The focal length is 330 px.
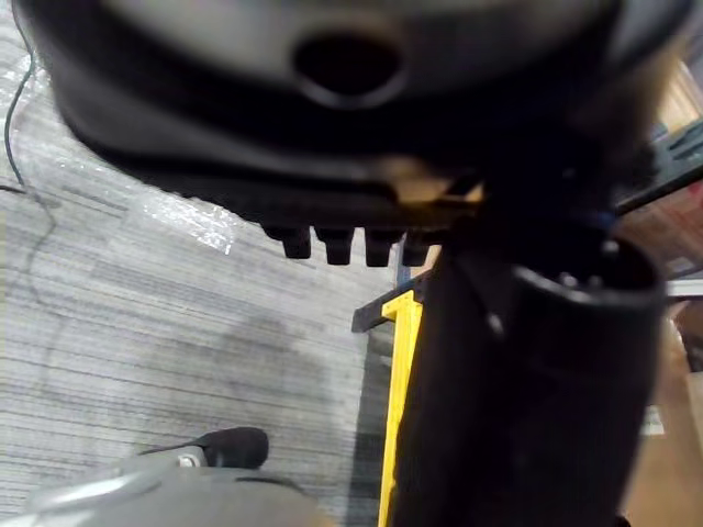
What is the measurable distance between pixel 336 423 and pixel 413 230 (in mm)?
644

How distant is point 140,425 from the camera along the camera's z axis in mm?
492

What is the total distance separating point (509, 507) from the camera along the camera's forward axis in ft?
0.140

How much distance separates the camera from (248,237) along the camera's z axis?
662 millimetres

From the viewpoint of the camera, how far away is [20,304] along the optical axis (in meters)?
0.463

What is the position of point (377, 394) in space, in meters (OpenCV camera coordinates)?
(0.025, 0.245, 0.713)

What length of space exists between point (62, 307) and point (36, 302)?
31 mm

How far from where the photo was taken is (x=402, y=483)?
62 millimetres

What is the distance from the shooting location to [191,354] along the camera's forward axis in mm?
551

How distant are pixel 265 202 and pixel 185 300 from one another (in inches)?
23.03

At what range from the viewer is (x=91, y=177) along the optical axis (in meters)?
0.553

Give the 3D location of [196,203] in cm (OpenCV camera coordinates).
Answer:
(-32.3, -14.8, 62.7)

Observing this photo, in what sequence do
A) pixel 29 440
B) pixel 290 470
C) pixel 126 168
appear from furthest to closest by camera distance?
pixel 290 470
pixel 29 440
pixel 126 168

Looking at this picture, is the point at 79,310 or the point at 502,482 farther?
the point at 79,310

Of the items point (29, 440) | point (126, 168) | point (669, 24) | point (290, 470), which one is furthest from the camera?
point (290, 470)

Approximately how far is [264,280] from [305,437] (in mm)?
307

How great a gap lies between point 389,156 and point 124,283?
620mm

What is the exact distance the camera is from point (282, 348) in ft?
2.078

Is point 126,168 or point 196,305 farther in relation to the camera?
point 196,305

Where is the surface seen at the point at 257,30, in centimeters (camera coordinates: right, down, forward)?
(-1.2, -2.7, 3.6)

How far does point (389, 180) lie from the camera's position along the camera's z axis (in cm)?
5.5

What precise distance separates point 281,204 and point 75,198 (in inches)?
26.14

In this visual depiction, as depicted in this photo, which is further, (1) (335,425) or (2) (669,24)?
(1) (335,425)
